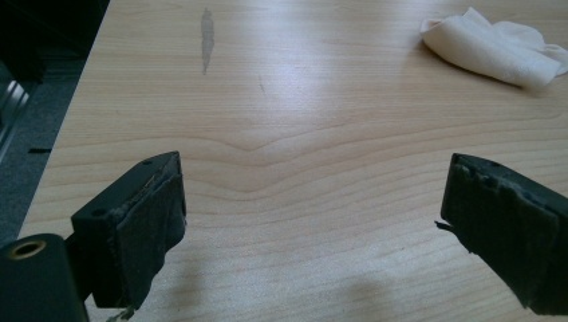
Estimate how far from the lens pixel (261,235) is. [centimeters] 12.1 centimeters.
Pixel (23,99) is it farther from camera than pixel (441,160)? Yep.
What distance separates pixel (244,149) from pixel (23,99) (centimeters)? 121.2 centimeters.
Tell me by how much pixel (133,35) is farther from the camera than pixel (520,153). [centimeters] 3.0 centimeters.
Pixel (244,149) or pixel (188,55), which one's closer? Pixel (244,149).
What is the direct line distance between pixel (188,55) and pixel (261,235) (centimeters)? 13.6 centimeters.
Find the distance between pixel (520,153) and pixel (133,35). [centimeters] 26.1 centimeters.
